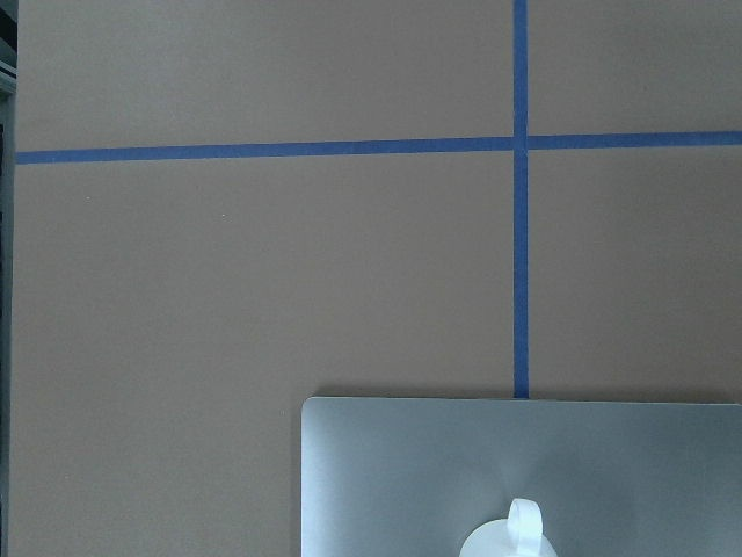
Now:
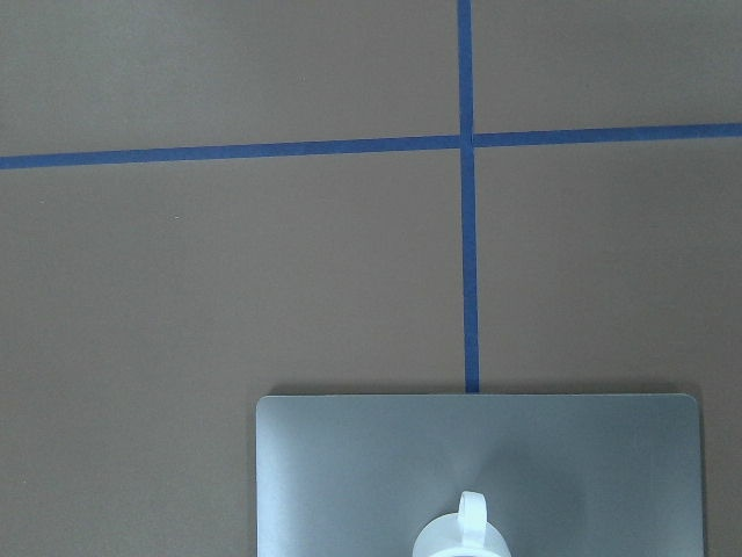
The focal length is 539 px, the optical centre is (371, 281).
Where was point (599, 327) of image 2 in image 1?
[653, 335]
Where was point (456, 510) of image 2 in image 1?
[504, 516]
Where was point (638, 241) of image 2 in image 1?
[694, 248]
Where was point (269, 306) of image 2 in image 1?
[316, 307]
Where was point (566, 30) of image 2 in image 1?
[623, 33]
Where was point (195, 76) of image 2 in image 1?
[244, 73]
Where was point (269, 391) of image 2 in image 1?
[315, 392]
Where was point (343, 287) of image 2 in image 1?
[391, 288]
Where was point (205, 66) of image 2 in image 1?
[255, 64]
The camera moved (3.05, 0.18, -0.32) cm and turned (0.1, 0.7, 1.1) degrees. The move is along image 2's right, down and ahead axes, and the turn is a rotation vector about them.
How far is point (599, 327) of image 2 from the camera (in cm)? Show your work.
Match in image 1: (653, 335)
Lens distortion: small
Without the rotation = (653, 335) rotated by (-0.1, -0.7, -1.1) degrees = (646, 330)
Disparity in x = 646 − 599 = 47 px
Pixels from centre = 646 − 371 = 275 px
Depth = (focal length × move right − pixels from centre × move ahead) ÷ disparity = (539 × 3.05 − 275 × (-0.32)) ÷ 47 = (1643.95 − (-88)) ÷ 47 = 1731.95 ÷ 47 = 36.9 cm
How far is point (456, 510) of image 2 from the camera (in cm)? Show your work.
Match in image 1: (504, 516)
Lens distortion: small
Without the rotation = (504, 516) rotated by (-0.1, -0.7, -1.1) degrees = (502, 514)
Disparity in x = 502 − 456 = 46 px
Pixels from centre = 502 − 371 = 131 px
Depth = (focal length × move right − pixels from centre × move ahead) ÷ disparity = (539 × 3.05 − 131 × (-0.32)) ÷ 46 = (1643.95 − (-41.92)) ÷ 46 = 1685.87 ÷ 46 = 36.6 cm
